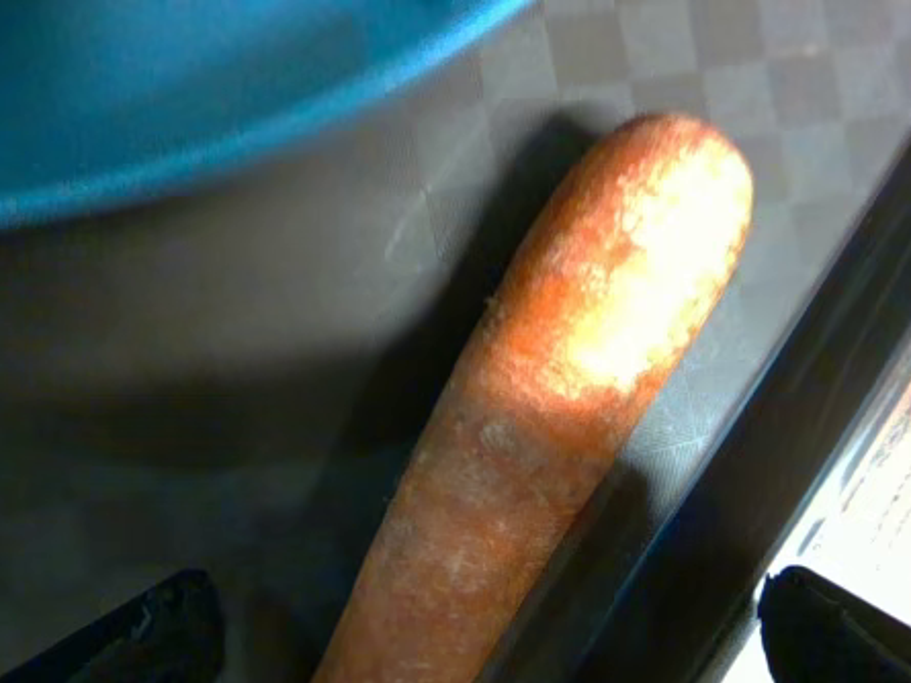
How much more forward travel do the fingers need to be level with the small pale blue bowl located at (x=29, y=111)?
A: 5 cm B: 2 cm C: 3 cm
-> C
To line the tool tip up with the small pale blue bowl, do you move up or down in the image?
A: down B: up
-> B
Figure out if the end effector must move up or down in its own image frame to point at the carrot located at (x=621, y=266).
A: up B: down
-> A
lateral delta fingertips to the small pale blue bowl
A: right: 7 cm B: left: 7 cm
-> B
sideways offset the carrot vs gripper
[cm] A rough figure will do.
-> Right: 2 cm
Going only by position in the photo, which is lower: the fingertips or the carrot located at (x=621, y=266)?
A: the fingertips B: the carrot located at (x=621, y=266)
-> A
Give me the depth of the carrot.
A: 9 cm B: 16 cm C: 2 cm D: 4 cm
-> A
